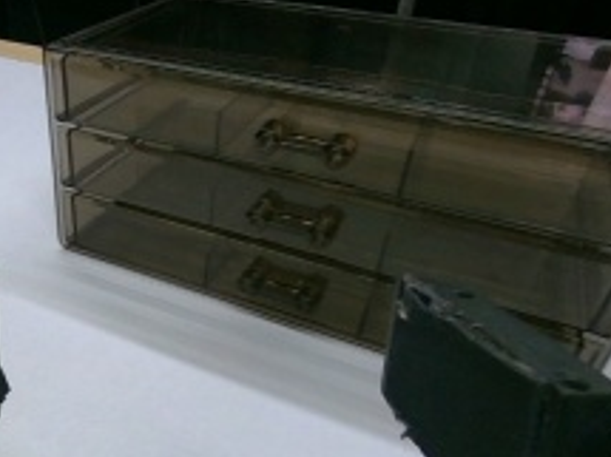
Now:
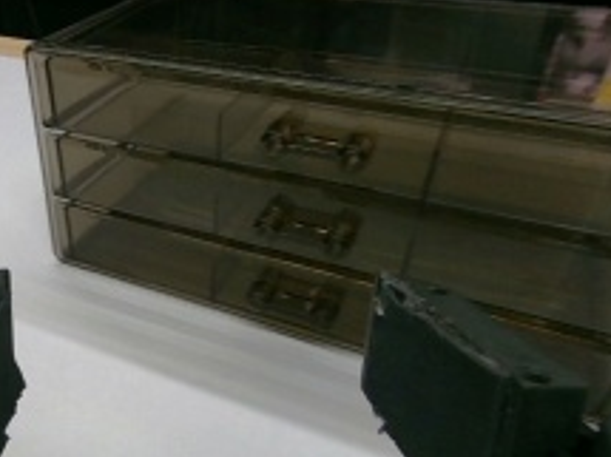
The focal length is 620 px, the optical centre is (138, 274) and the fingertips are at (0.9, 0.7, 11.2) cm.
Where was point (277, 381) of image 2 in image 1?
[261, 360]
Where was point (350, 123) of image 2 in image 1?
[338, 125]
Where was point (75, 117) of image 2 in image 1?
[86, 113]
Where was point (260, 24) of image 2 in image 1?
[260, 38]
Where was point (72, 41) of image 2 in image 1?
[86, 42]
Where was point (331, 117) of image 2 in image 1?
[320, 120]
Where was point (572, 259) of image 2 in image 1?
[531, 253]
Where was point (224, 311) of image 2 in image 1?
[214, 297]
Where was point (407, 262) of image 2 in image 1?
[384, 253]
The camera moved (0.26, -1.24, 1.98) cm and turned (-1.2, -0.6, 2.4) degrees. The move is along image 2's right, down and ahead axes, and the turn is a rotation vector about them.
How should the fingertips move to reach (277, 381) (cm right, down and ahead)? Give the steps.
Same point in image 1: (261, 360)
Lens distortion: small
Without the rotation = (261, 360) rotated by (1.2, 0.6, -2.4) degrees = (271, 342)
Parallax in y = 342 − 381 = -39 px
Pixels from centre = 342 − 274 = 68 px
Depth = (focal length × move down − pixels from centre × move ahead) ÷ parallax = (620 × (-1.24) − 68 × 1.98) ÷ (-39) = (-768.8 − 134.64) ÷ (-39) = -903.44 ÷ (-39) = 23.2 cm
Right of the camera = (x − centre x) × depth ÷ focal length = (277 − 138) × 23.2 ÷ 620 = 5.2 cm
Down from the camera = (y − centre y) × depth ÷ focal length = (381 − 274) × 23.2 ÷ 620 = 4.0 cm
From the fingertips = (right, down, depth) − fingertips = (5.2, 4.0, 23.2) − (0.9, 0.7, 11.2) = (4.3, 3.3, 12.0) cm
Between the fingers? no
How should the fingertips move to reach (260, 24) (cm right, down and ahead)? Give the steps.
Same point in image 1: (260, 38)
Lens distortion: small
Without the rotation = (260, 38) rotated by (1.2, 0.6, -2.4) degrees = (257, 17)
Parallax in y = 17 − 24 = -7 px, too small to triangulate
Depth by eye ≈ 32.1 cm
Right of the camera ≈ 6.3 cm
Down from the camera ≈ -13.1 cm
From the fingertips = (right, down, depth) − fingertips = (6.3, -13.1, 32.1) − (0.9, 0.7, 11.2) = (5.4, -13.8, 20.9) cm
Between the fingers? no
